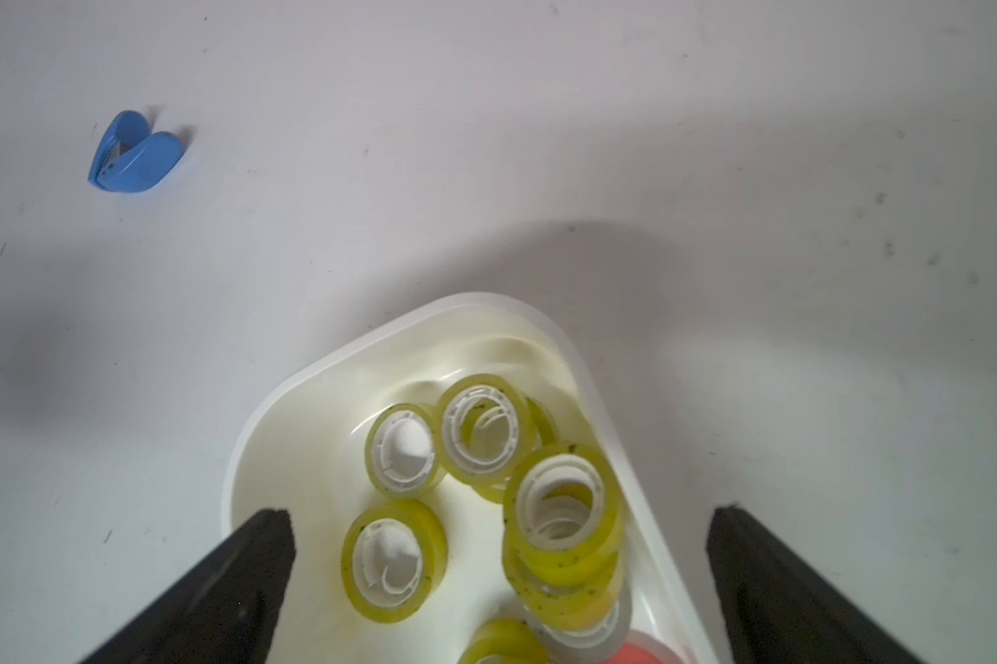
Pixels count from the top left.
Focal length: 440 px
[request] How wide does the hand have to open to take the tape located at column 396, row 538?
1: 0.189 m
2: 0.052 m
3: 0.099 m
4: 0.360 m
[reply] 2
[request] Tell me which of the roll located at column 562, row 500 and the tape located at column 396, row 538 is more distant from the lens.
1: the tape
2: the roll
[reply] 1
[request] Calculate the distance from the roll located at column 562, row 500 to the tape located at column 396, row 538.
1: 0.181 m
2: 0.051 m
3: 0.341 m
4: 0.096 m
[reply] 4
